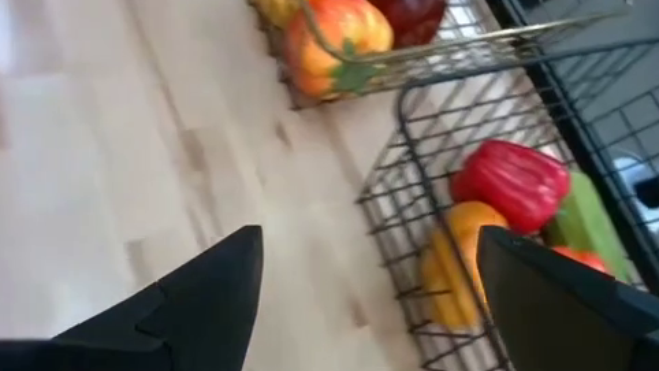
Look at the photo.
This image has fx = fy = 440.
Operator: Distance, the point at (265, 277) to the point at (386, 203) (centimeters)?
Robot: 11.1 cm
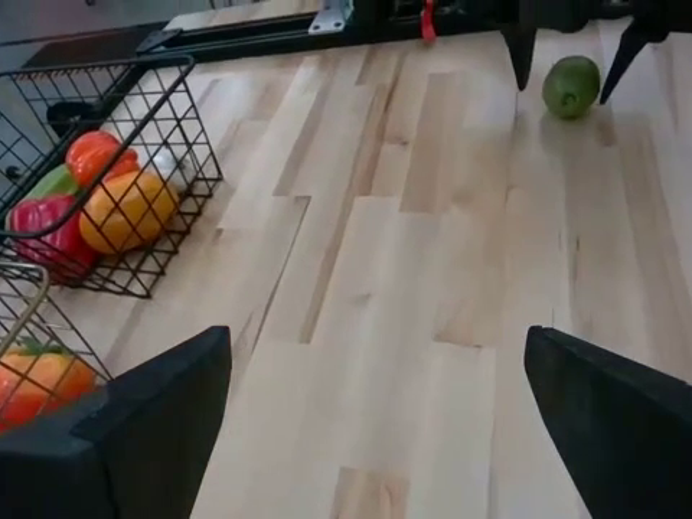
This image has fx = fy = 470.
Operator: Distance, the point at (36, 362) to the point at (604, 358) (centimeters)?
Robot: 34.2 cm
